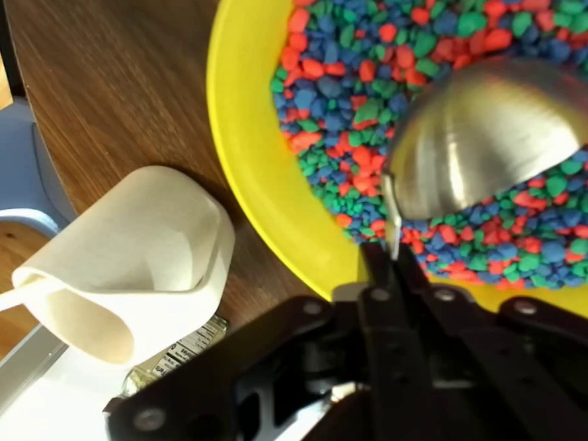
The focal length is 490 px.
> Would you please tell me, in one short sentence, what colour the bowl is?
The bowl is yellow.
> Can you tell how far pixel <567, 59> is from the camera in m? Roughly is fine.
~0.14 metres.
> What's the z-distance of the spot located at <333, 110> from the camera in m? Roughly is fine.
~0.18 metres.
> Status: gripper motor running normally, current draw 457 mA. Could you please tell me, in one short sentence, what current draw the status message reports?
The reported current draw is 457 mA.
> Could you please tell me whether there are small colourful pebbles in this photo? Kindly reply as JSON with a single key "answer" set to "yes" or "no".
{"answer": "yes"}
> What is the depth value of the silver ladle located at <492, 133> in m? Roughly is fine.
~0.13 metres.
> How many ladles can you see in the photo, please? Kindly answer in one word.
One
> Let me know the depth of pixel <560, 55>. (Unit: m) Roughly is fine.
~0.14 metres.
